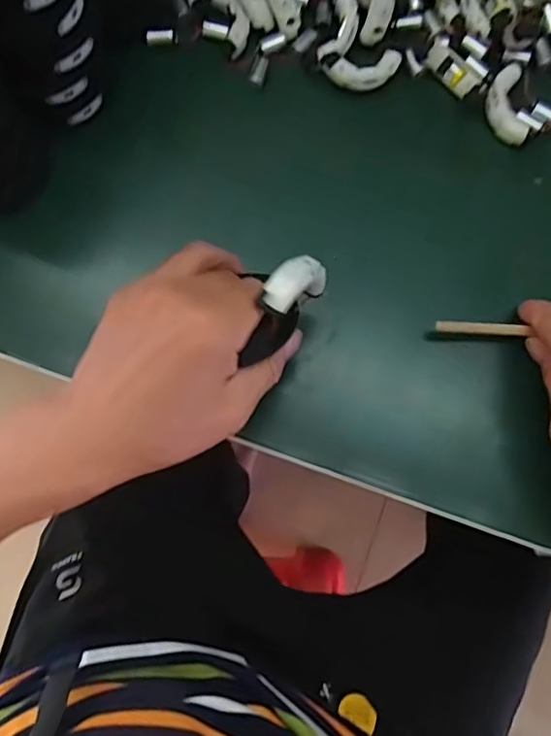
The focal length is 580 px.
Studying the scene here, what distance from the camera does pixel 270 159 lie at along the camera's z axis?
0.45 meters

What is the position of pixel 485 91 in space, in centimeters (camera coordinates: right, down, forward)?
(14.4, -18.9, 39.8)

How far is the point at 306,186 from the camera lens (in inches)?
18.20

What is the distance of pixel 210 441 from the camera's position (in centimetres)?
30.5

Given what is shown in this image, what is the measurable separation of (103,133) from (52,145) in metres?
0.04

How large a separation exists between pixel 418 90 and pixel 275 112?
0.10m

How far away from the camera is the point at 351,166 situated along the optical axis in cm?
44.9

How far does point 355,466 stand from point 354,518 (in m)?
0.79

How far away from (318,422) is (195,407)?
0.10 metres

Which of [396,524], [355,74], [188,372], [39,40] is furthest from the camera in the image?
[396,524]

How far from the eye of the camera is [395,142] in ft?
1.42

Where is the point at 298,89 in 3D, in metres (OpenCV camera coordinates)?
(0.017, -0.203, 0.424)

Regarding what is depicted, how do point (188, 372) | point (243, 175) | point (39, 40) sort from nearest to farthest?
point (188, 372), point (39, 40), point (243, 175)

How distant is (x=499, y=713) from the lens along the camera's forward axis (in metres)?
0.53

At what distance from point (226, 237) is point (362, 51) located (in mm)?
170

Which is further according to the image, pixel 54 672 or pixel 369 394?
pixel 54 672

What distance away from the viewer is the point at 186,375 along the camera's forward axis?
0.921 feet

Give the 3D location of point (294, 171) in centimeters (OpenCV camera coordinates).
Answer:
(1.5, -15.5, 45.9)

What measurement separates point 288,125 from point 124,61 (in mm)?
124

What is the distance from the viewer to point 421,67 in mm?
405

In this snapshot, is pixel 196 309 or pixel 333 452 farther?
pixel 333 452

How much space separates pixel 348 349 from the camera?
1.244 ft
